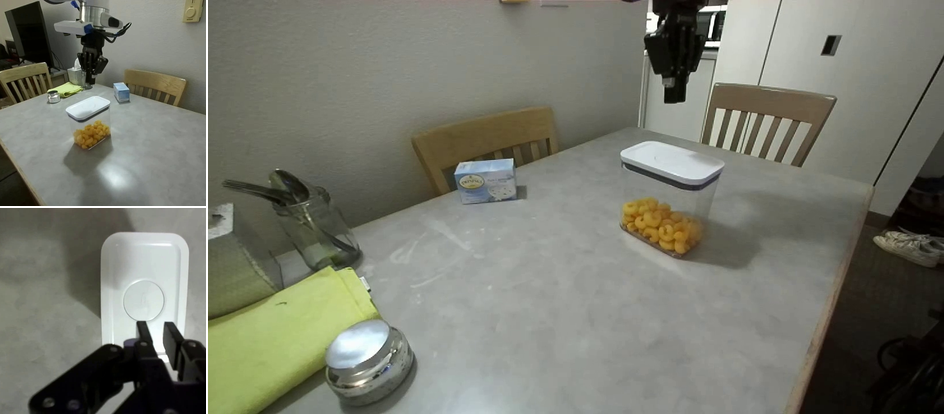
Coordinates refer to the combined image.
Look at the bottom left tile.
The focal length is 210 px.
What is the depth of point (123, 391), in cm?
46.2
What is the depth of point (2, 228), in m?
0.378
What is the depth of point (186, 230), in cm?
40.4
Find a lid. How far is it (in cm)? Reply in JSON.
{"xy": [147, 262], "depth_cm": 24.9}
